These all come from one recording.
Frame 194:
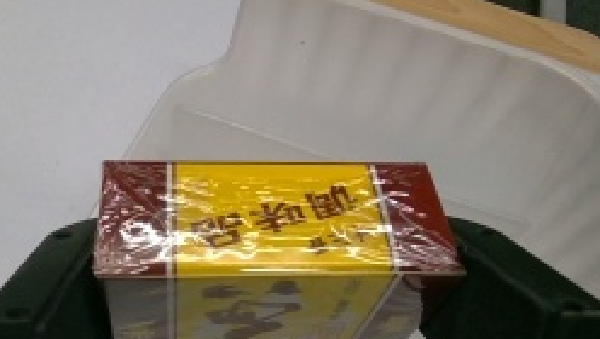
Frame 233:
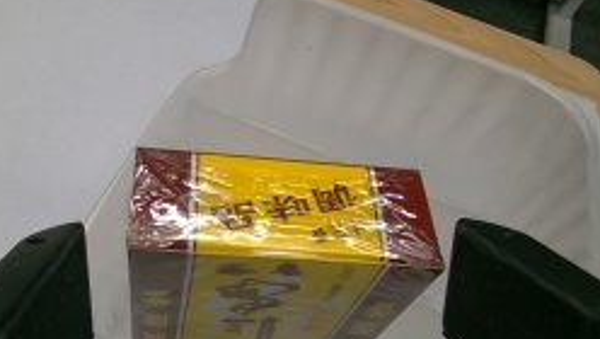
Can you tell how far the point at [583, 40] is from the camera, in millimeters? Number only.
1692
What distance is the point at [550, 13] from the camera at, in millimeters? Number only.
1702
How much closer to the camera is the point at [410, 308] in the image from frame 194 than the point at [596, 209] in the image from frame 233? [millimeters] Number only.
84
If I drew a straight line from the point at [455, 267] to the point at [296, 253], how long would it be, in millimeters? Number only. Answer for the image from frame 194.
23
